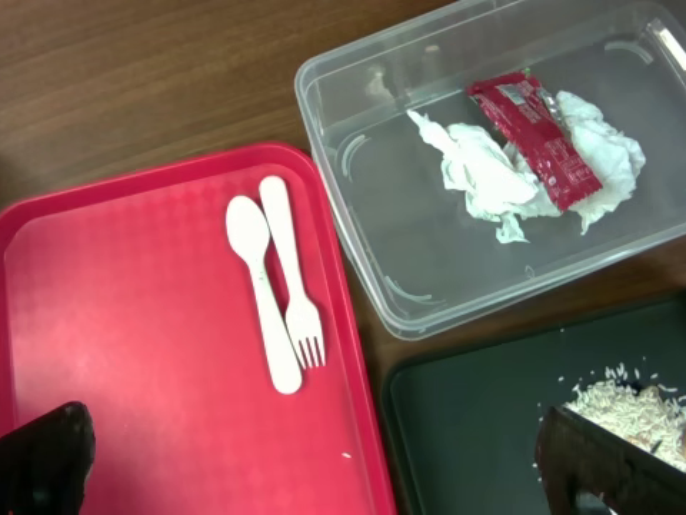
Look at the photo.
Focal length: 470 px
<question>What depth would a depth sensor at the camera report for the point at (292, 152), in centimetres? Roughly is fine.</question>
<answer>~39 centimeters</answer>
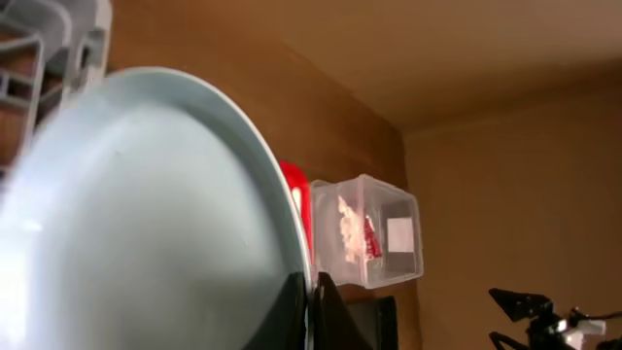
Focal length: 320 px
<question>What depth would a depth sensor at the camera report for the point at (572, 134), in centimetres? Roughly is fine.</question>
<answer>~81 centimeters</answer>
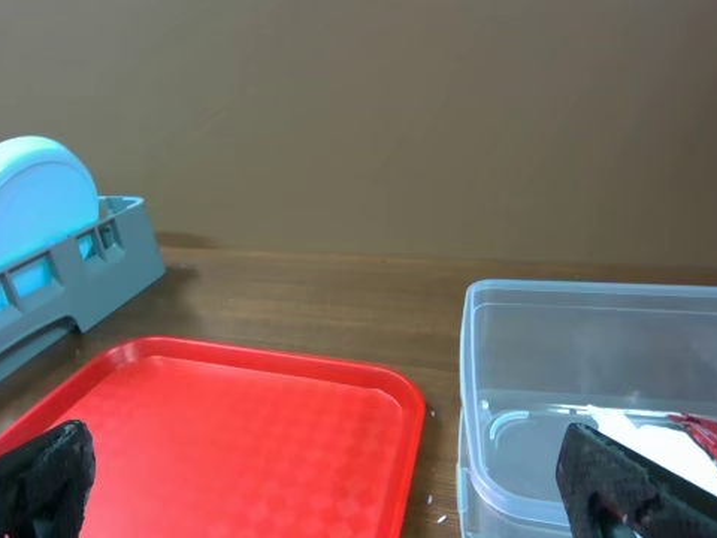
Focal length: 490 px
<question>What depth would a depth sensor at the camera report for the point at (160, 441), in centimetres? Roughly is fine.</question>
<answer>~35 centimeters</answer>
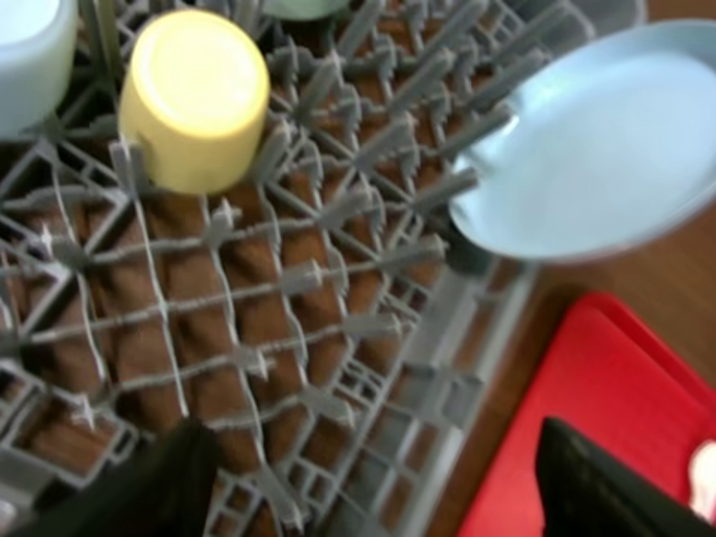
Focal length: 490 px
<question>What depth would a depth sensor at the camera report for the point at (136, 463), in centimetres? Roughly is fine.</question>
<answer>~7 centimeters</answer>
